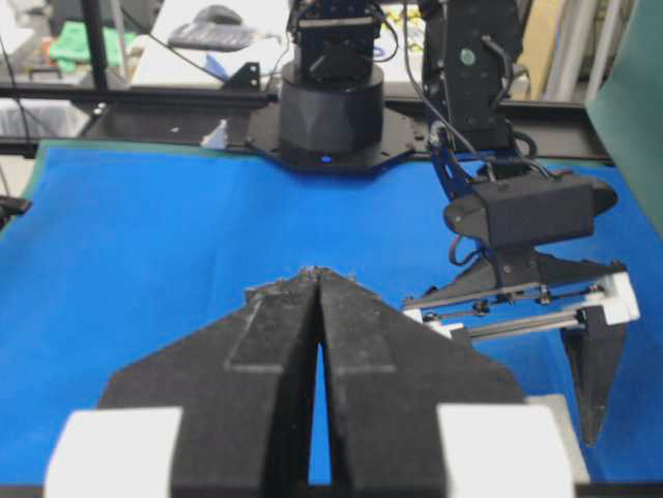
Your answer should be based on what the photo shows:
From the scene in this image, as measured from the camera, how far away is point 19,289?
1.878 ft

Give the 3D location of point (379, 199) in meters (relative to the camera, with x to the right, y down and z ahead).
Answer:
(0.057, -0.064, 0.729)

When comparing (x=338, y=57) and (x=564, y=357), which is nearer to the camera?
(x=564, y=357)

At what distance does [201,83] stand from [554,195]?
80.7cm

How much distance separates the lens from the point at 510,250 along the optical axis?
0.392 metres

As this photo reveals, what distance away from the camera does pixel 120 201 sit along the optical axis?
0.696m

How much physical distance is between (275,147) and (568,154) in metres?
0.373

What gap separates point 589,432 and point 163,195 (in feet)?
1.577

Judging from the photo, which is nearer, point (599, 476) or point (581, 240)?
point (599, 476)

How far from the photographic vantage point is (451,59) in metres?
0.447

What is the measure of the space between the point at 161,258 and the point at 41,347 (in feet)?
0.455

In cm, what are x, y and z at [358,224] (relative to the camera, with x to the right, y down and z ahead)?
(3.2, -3.5, 68.6)

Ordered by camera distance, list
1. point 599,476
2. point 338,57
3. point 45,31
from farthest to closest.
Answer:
point 45,31 > point 338,57 > point 599,476

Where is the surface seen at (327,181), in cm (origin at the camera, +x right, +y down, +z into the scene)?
(0.1, -8.7, 75.4)

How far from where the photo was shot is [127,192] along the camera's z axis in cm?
71.2

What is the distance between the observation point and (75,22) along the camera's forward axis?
3.506 metres

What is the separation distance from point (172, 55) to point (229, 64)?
118 mm

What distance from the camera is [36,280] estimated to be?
58.4 cm

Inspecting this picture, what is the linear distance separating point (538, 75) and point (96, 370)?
2315mm

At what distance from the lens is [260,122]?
830 millimetres

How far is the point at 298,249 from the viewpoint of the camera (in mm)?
644

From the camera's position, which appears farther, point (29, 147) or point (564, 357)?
point (29, 147)

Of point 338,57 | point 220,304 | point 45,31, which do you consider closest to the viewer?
point 220,304
